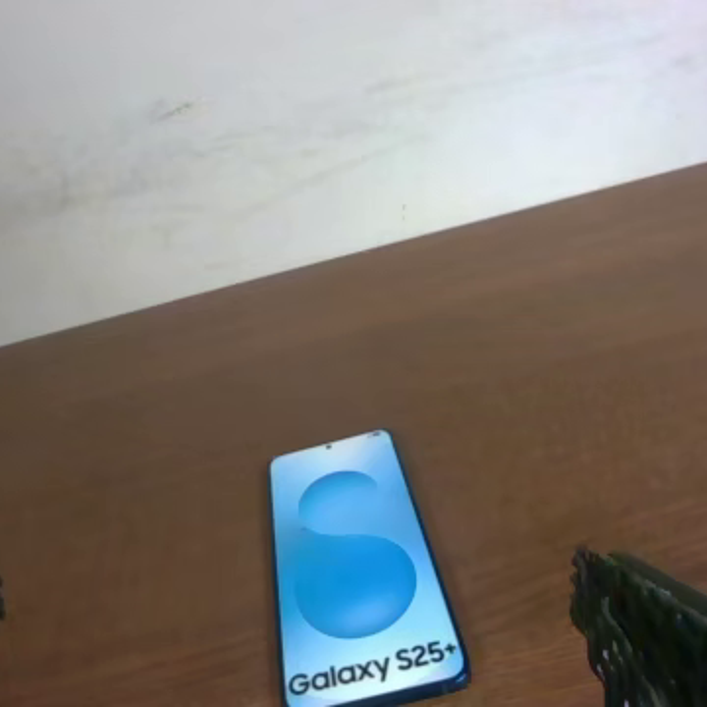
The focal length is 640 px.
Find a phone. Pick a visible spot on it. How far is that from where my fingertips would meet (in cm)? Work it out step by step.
Where the fingertips would meet: pixel (293, 580), depth: about 9.5 cm
Phone: pixel (366, 621), depth: about 27.2 cm
Ahead = object depth - fingertip depth = 27.2 - 9.5 = 17.7 cm
Right of the fingertips: about 2.9 cm
Down from the fingertips: about 8.0 cm
Straight-line distance = sqrt(ahead^2 + right^2 + down^2) = sqrt(17.7^2 + 2.9^2 + 8.0^2) = 19.6 cm
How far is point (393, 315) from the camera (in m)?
0.51
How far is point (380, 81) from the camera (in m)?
0.55
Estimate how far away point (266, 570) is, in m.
0.32
